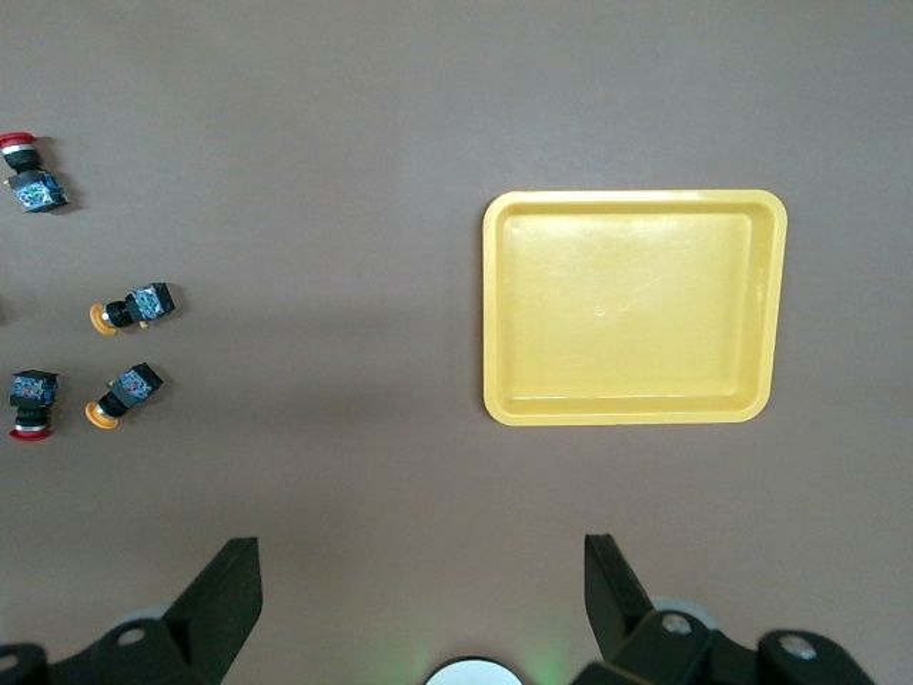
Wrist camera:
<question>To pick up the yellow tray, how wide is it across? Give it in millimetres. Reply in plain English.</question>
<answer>Close to 337 mm.</answer>
